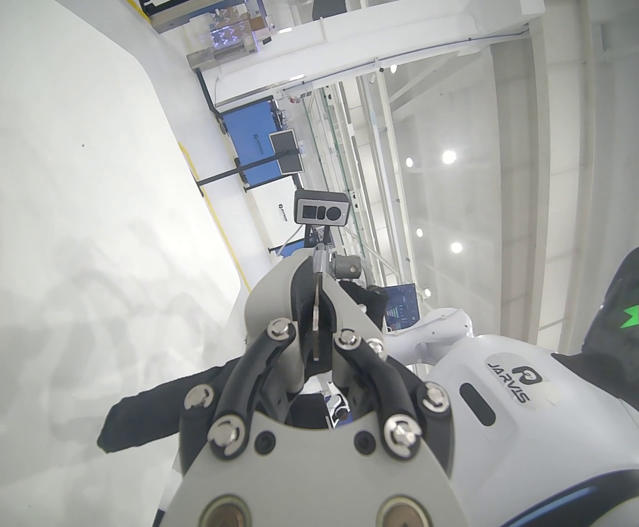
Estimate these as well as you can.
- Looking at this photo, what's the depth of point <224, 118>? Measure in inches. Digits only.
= 154.3
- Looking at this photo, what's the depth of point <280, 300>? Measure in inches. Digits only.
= 4.1
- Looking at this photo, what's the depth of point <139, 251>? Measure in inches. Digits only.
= 13.2
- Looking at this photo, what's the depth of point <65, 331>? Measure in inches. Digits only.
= 7.9
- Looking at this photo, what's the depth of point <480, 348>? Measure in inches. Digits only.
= 15.5
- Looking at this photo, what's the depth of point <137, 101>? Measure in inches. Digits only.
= 17.4
